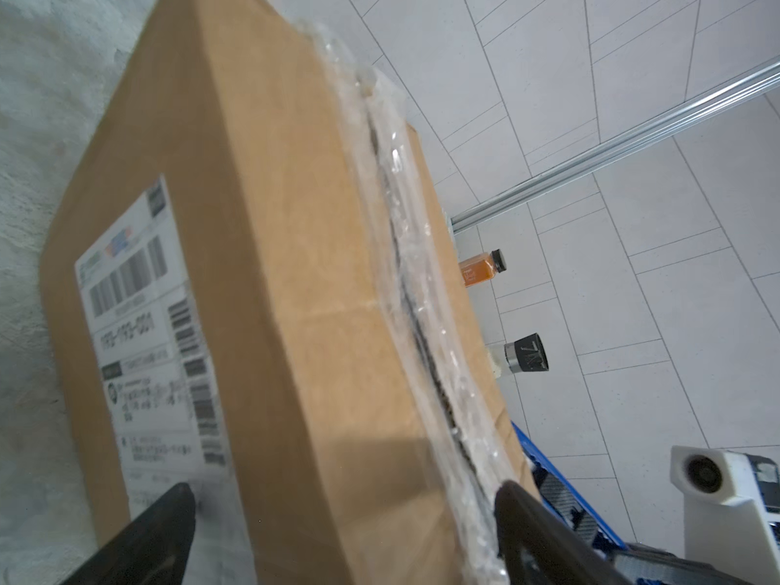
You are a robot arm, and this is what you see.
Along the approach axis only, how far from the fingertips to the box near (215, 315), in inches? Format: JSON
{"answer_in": 0.3}
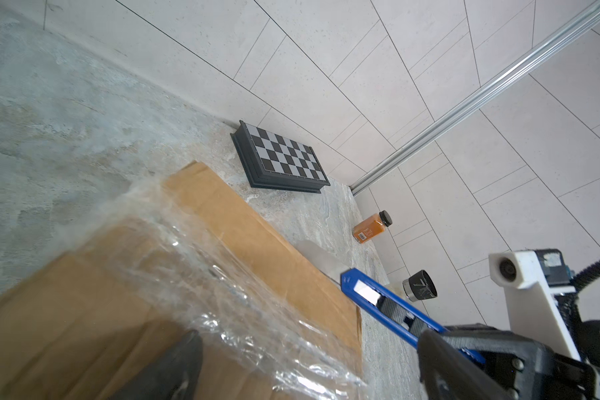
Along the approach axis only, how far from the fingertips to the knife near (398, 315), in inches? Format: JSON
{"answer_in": 2.9}
